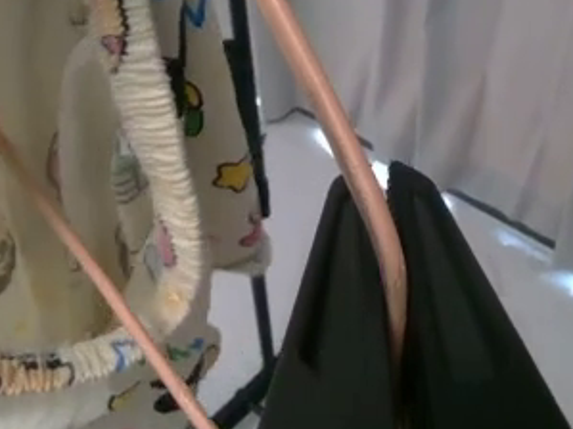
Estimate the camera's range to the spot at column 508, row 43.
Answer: 1.25 meters
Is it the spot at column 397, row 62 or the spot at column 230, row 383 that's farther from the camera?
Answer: The spot at column 397, row 62
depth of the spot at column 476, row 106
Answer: 1.42 meters
